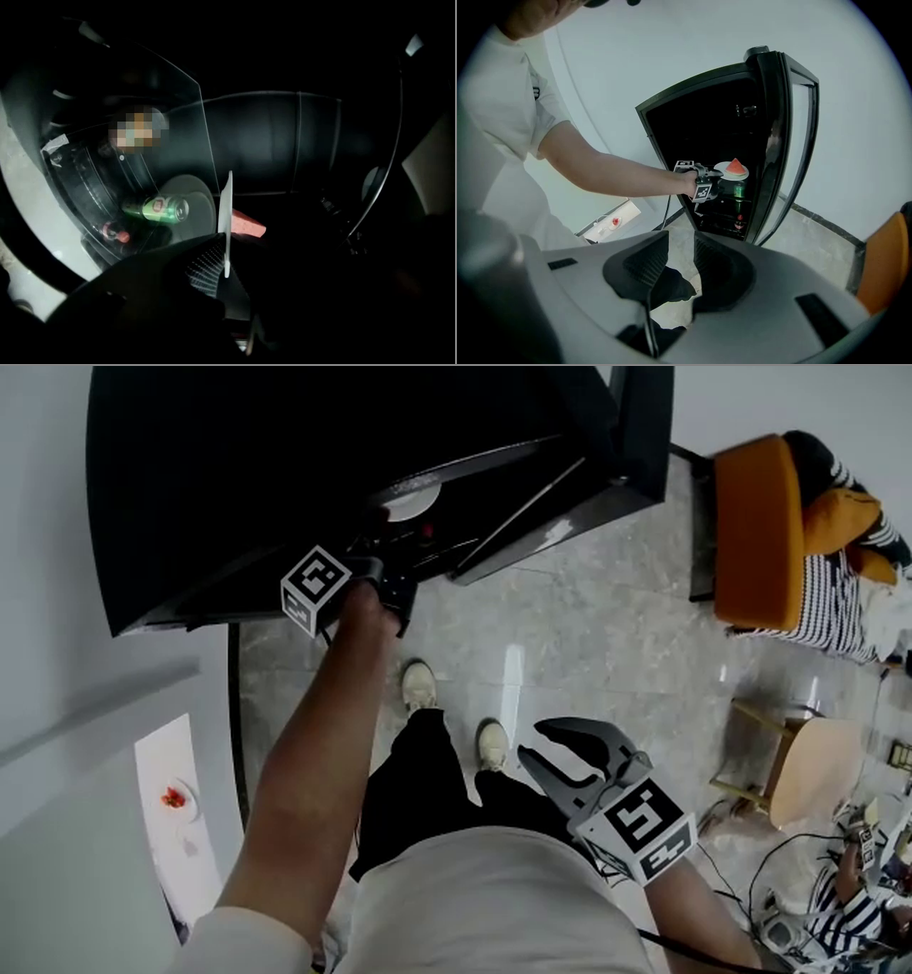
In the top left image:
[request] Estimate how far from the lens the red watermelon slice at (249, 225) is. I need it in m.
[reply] 0.148 metres
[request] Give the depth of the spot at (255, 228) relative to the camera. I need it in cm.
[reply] 14.9 centimetres
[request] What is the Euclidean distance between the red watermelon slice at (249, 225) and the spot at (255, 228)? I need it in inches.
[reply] 0.5 inches
